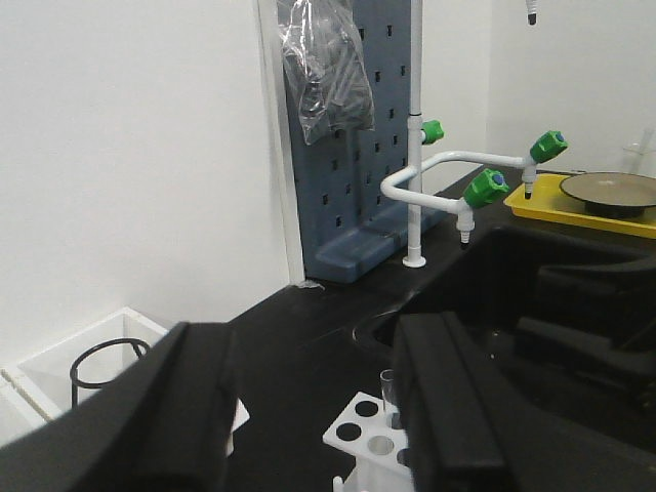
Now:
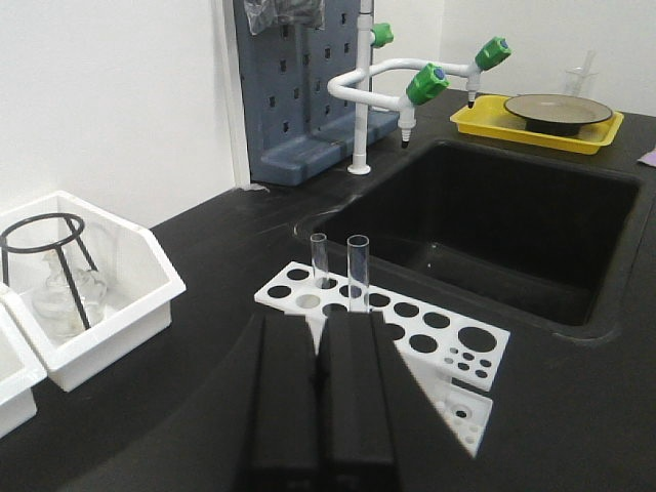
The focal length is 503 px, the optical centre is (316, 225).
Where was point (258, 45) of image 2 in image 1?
[312, 150]
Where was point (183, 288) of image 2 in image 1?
[247, 417]
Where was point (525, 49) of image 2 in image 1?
[576, 123]
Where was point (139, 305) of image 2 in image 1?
hidden
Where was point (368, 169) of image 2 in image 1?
[424, 261]
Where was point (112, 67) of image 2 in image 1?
[176, 186]
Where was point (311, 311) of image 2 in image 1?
[385, 458]
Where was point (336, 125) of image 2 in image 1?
[387, 214]
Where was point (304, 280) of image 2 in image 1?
[374, 416]
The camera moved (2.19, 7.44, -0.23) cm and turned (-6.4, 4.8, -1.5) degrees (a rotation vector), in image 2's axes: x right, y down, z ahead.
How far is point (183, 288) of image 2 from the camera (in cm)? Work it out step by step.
Same point in image 1: (247, 417)
Lens distortion: small
Corrected for the turn = (247, 417) rotated by (6.4, -4.8, 1.5) degrees = (202, 355)
Disparity in y = 355 − 288 = 67 px
Pixels from centre = 355 − 225 = 130 px
Depth = (focal length × move down − pixels from centre × move ahead) / disparity = (503 × 7.44 − 130 × (-0.23)) / 67 = (3742.32 − (-29.9)) / 67 = 3772.22 / 67 = 56.3 cm
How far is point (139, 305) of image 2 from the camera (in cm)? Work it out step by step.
Same point in image 1: hidden, so can't triangulate
Depth ≈ 53.1 cm
